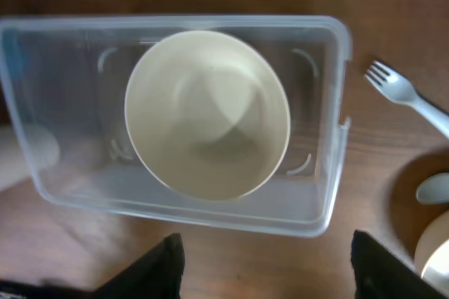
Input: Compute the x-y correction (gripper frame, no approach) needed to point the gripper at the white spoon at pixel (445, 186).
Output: The alignment correction needed for the white spoon at pixel (445, 186) in gripper coordinates is 8.2 inches to the right and 3.7 inches down.
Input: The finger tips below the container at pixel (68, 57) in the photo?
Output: Yes.
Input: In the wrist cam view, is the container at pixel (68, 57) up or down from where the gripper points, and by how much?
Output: Around 1.5 inches up, I think.
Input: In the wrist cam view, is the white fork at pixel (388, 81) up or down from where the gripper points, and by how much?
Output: Around 0.7 inches up, I think.
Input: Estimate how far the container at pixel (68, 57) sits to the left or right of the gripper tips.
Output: 9.0 inches to the left to line up with the container at pixel (68, 57).
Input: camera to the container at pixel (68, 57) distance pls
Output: That's 12.3 inches.
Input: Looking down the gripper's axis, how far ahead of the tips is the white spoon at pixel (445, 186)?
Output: Approx. 7.4 inches.
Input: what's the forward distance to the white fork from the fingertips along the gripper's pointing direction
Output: 8.5 inches in the pointing direction.
